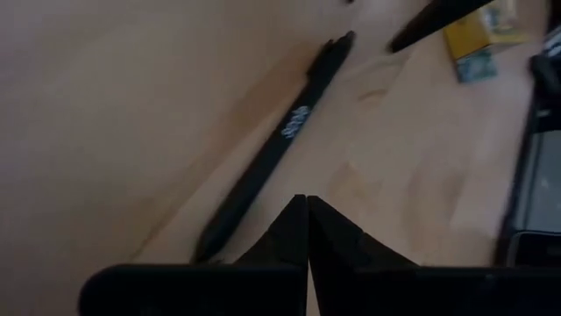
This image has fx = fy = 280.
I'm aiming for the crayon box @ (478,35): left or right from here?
From the hand's current position, the crayon box @ (478,35) is to the right.
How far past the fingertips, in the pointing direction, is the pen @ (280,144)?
The forward offset of the pen @ (280,144) from the gripper's fingertips along the approach axis is 30 mm.
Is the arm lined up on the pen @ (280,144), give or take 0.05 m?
Yes
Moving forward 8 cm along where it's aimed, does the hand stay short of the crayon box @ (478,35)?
Yes
